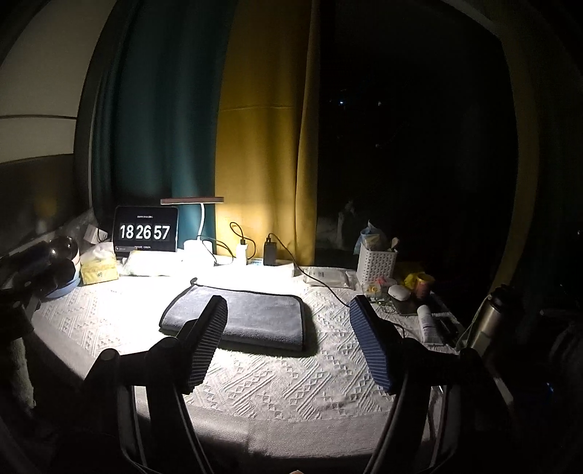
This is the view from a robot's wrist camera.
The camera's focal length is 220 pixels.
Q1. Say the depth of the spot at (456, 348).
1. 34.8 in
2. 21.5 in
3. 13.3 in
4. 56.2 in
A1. 3

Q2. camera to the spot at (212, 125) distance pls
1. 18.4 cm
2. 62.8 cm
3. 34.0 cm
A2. 2

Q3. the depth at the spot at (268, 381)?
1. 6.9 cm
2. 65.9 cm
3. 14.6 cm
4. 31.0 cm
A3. 4

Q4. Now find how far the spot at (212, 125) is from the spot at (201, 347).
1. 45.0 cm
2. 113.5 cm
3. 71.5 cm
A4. 3

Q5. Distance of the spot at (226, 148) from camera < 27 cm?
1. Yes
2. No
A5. 2

